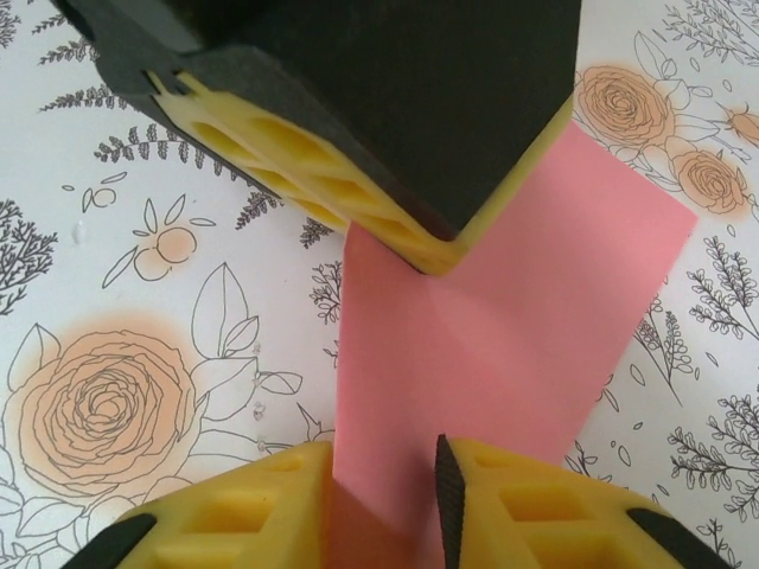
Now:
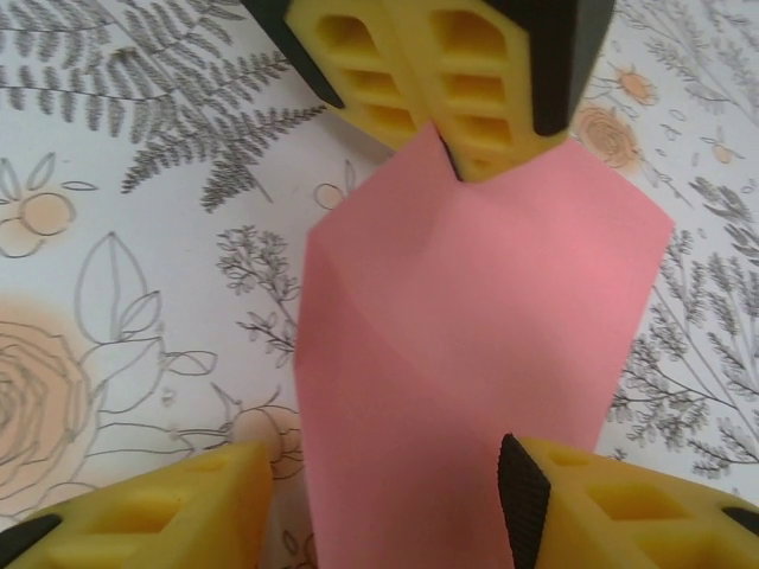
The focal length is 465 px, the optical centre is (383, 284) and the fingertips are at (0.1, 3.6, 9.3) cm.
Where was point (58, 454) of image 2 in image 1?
[168, 451]
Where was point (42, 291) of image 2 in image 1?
[166, 309]
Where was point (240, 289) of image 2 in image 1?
[328, 319]
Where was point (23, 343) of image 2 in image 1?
[148, 352]
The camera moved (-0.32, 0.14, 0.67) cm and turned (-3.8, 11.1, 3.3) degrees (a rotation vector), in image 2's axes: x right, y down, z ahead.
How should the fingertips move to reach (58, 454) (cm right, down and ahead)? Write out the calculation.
Match in image 1: (168, 451)
Lens distortion: small
With the camera's turn undone = (168, 451) rotated by (3.8, -11.1, -3.3) degrees = (64, 450)
Parallax in x = 64 - 58 = 6 px, too small to triangulate
Estimated depth ~ 9.1 cm
Right of the camera = (x - centre x) * depth / focal length = (58 - 383) * 9.1 / 465 = -6.4 cm
Down from the camera = (y - centre y) * depth / focal length = (454 - 284) * 9.1 / 465 = 3.3 cm
Offset = (right, down, depth) - fingertips = (-6.4, 3.3, 9.1) - (0.1, 3.6, 9.3) = (-6.5, -0.3, -0.2) cm
Would closing now pinch that exact spot? no
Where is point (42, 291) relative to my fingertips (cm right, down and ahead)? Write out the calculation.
Match in image 1: (166, 309)
Lens distortion: small
With the camera's turn undone = (166, 309) rotated by (3.8, -11.1, -3.3) degrees = (46, 296)
Parallax in y = 296 - 291 = 5 px, too small to triangulate
Estimated depth ~ 9.9 cm
Right of the camera = (x - centre x) * depth / focal length = (42 - 383) * 9.9 / 465 = -7.3 cm
Down from the camera = (y - centre y) * depth / focal length = (291 - 284) * 9.9 / 465 = 0.1 cm
Offset = (right, down, depth) - fingertips = (-7.3, 0.1, 9.9) - (0.1, 3.6, 9.3) = (-7.4, -3.5, 0.6) cm
Would closing now pinch that exact spot? no
